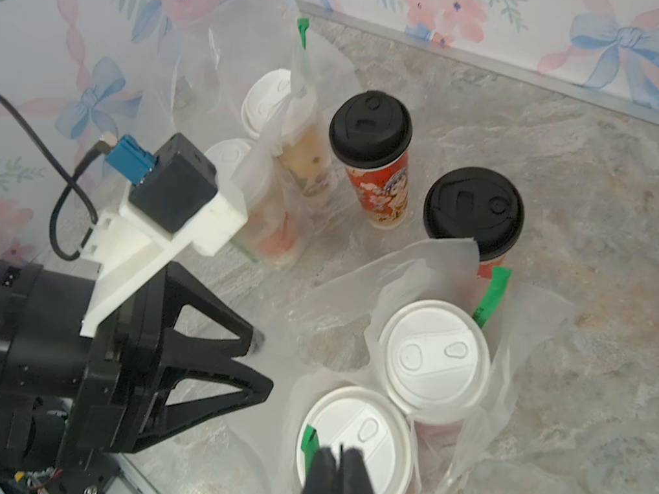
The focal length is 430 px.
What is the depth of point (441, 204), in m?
0.403
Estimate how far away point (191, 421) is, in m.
0.247
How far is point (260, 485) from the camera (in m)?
0.495
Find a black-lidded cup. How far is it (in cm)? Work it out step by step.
Location: (475, 205)
Edges: (436, 182), (514, 243)
Size in pixels = √((514 − 436)² + (243 − 182)²) = 99 px
True size ≈ 8.8 cm
Depth = focal length × true size ÷ size in pixels = 430 × 8.8 ÷ 99 = 38.2 cm
